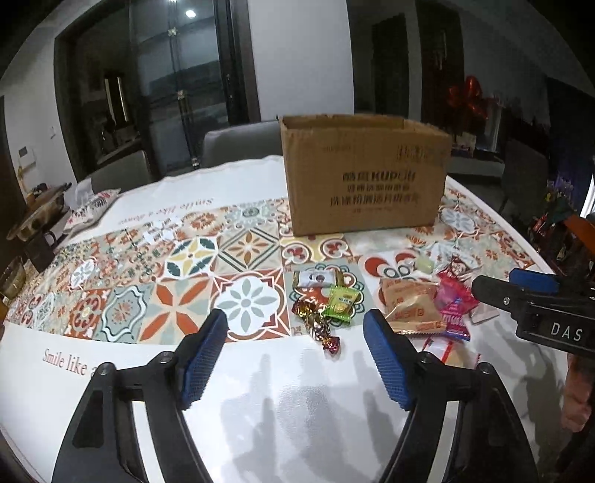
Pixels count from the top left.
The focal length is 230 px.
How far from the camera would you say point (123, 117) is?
2.249 m
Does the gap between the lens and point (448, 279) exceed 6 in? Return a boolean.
True
